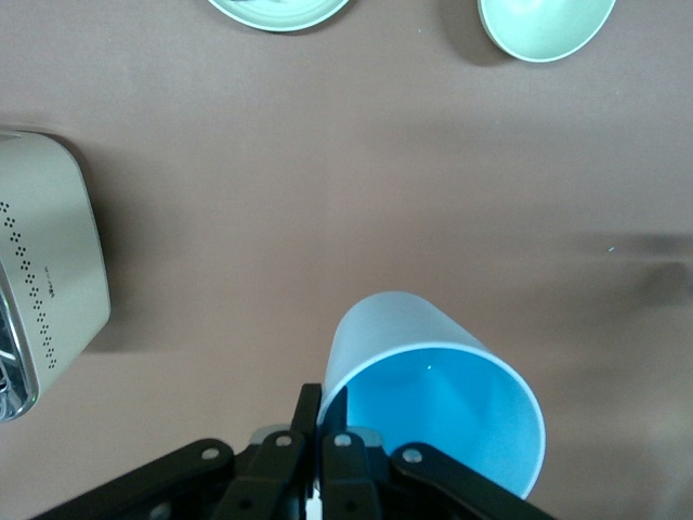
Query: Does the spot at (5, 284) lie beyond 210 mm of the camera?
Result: Yes.
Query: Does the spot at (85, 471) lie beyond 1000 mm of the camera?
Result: No.
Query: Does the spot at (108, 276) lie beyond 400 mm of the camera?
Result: Yes.
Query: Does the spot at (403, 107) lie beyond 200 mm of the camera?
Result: Yes.
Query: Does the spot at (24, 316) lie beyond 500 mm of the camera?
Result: No.
